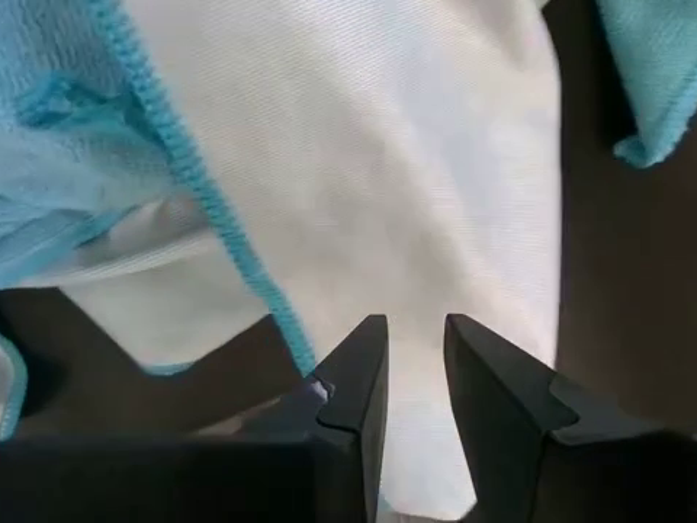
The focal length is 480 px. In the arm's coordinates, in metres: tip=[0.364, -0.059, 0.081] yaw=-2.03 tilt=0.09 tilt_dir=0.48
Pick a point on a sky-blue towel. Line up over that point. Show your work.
Sky-blue towel: pixel (673, 37)
Where the gripper would land: (424, 272)
Gap right in the picture ≈ 0.077 m
Gap up in the picture ≈ 0.073 m
Picture right, in the arm's axes = (cos(yaw), sin(yaw)) = (cos(-2.03), sin(-2.03)) = (-0.443, -0.896)
Picture up, in the arm's axes = (-sin(yaw), cos(yaw)) = (0.896, -0.443)
Move = gap right · picture right + gap up · picture up = 0.077 · (-0.443, -0.896) + 0.073 · (0.896, -0.443) = (0.031, -0.101) m
Goal = tip + move = (0.364, -0.059) + (0.031, -0.101) = (0.395, -0.160) m
Distance to move = √(0.031² + (-0.101)²) = 0.106 m
Lined up already (within 0.02 m)? 0.106 ≥ 0.02, so no
